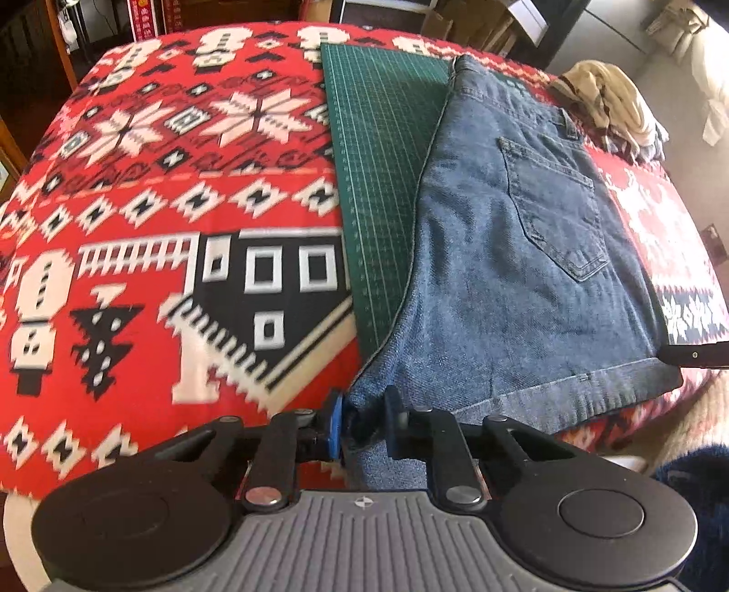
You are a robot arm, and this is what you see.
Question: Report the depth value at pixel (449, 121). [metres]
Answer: 0.237 m.

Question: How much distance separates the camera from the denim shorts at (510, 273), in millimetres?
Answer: 205 mm.

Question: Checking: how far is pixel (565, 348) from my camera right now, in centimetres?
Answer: 19.8 cm.

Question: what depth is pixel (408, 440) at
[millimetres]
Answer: 95 mm.

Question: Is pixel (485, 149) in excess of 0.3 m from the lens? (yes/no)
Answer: No.

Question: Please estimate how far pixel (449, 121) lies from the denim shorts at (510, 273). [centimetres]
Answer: 13.6 cm.

